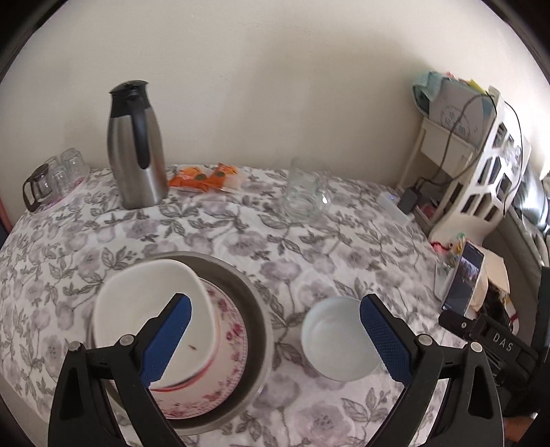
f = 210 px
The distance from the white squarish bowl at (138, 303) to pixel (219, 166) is 0.384 meters.
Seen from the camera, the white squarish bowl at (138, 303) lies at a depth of 0.180 meters.
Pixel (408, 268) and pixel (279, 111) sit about 0.503 meters from each other.
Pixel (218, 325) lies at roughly 0.231 meters from the camera.
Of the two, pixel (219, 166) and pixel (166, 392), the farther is pixel (219, 166).
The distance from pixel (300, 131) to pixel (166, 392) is 0.634 meters.
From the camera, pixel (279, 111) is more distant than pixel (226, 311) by 0.266 meters.
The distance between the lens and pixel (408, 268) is 0.386 meters.
